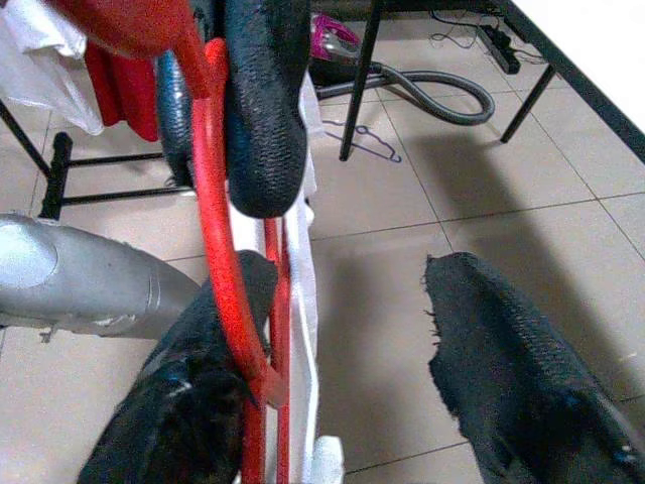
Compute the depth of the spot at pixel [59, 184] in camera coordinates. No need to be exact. I'd say 112 cm.
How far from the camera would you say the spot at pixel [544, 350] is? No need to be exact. Close to 6 cm.
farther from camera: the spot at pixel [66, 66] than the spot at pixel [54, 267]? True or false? True
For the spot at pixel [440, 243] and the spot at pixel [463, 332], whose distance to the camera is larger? The spot at pixel [440, 243] is more distant.
